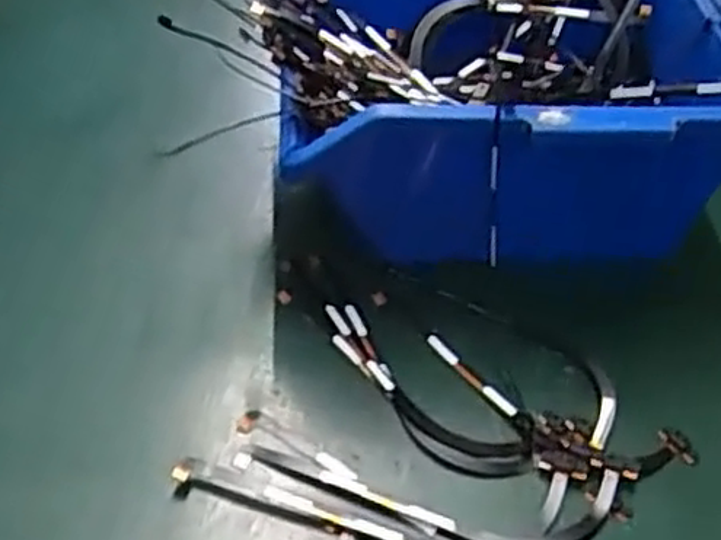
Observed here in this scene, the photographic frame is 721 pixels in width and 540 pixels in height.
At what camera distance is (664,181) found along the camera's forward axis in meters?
0.230

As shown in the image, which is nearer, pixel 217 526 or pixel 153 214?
pixel 217 526

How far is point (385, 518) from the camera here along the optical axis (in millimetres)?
209

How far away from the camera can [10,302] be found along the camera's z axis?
253 millimetres

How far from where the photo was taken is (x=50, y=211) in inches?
10.82

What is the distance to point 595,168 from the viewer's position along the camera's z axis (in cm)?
22.3

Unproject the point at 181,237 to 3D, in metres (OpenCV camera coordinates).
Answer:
(-0.049, -0.009, 0.270)

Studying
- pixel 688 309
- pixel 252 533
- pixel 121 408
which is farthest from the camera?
pixel 688 309

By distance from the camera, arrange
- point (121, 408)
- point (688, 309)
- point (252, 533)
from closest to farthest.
point (252, 533) → point (121, 408) → point (688, 309)

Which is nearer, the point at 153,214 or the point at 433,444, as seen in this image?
the point at 433,444

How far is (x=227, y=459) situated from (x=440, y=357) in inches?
2.26

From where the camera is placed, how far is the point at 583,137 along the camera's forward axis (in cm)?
21.1

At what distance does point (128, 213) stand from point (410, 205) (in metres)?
0.083

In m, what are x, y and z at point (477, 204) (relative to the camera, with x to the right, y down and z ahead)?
(0.029, -0.016, 0.239)

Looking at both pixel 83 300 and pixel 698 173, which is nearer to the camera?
pixel 698 173

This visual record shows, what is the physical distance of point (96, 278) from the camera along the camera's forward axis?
0.262 meters

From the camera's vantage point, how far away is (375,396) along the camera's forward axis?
23.3 cm

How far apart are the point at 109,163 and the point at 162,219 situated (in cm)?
2.8

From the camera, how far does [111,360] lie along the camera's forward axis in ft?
0.792

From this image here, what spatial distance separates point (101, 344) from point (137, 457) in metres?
0.038

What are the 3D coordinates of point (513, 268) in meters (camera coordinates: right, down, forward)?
(0.042, 0.000, 0.261)
